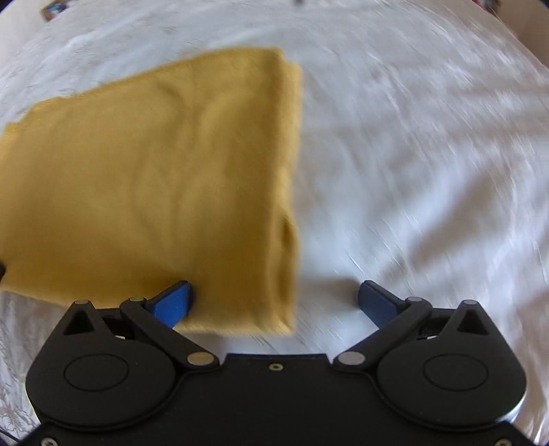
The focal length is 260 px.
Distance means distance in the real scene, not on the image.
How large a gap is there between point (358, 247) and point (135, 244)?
0.441 ft

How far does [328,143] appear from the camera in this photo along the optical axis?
17.5cm

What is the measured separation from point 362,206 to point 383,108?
10.2 centimetres

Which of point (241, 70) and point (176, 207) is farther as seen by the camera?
point (241, 70)

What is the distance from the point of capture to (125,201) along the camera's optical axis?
152mm

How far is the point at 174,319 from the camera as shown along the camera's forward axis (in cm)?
10.3

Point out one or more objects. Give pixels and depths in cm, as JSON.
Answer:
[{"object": "embroidered white bedspread", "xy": [428, 171], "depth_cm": 16.3}]

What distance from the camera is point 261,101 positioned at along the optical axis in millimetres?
183

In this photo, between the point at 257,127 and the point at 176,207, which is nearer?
the point at 176,207

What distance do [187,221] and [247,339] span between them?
0.249 ft

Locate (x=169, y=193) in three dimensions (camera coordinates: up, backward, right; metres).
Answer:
(0.022, -0.153, -0.070)

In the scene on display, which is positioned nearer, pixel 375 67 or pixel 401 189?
pixel 401 189

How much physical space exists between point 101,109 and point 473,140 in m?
0.361

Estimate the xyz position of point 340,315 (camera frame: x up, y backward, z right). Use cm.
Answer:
(-4.7, -12.8, 3.3)

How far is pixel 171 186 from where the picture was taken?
0.155 m

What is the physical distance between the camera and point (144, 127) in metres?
0.178

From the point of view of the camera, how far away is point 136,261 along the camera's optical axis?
13.6 centimetres

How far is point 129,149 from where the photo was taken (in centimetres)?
17.0
